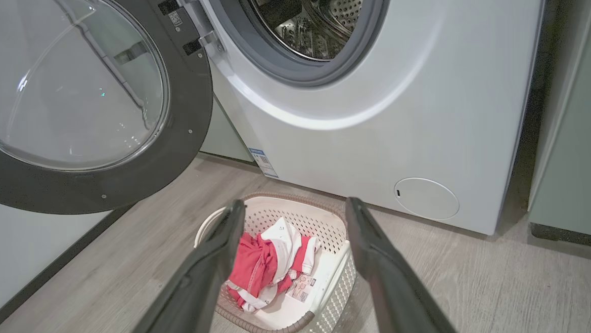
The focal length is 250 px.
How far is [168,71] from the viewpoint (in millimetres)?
439

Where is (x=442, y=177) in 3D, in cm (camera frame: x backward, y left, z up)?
(-39.4, -23.6, -1.8)

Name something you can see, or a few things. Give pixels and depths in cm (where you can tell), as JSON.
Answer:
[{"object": "green cabinet", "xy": [576, 135]}, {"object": "washer", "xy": [374, 135], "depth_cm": 41.4}]

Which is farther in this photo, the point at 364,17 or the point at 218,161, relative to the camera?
the point at 218,161

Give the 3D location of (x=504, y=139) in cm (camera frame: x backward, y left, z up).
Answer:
(-29.6, -25.6, 3.2)

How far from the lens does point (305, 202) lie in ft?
1.549

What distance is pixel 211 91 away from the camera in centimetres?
52.9

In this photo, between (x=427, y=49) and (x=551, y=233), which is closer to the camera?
(x=427, y=49)

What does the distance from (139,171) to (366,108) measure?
44.7cm

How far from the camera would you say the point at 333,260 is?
1.668 feet

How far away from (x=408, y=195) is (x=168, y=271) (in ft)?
2.099

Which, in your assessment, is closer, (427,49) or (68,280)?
(427,49)

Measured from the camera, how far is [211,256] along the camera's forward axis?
0.239ft

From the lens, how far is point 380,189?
50.7 cm

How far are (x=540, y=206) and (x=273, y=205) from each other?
44.0 cm

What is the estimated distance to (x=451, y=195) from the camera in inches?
16.07

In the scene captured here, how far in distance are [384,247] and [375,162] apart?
40.4 cm

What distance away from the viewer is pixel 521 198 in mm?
475
